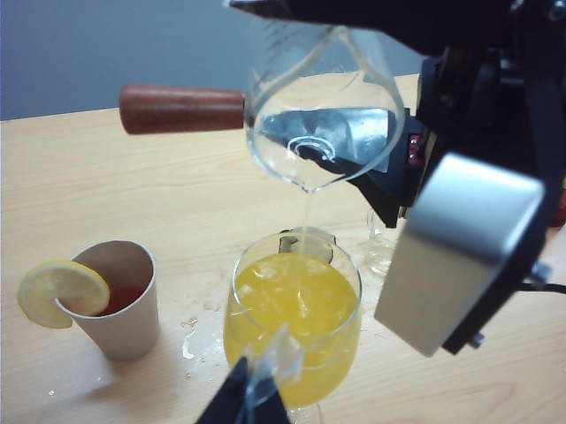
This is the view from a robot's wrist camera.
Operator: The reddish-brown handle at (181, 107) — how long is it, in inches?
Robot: 1.8 inches
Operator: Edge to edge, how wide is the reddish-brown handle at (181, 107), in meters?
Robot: 0.017 meters
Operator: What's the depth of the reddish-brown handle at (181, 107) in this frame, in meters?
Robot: 0.152 meters
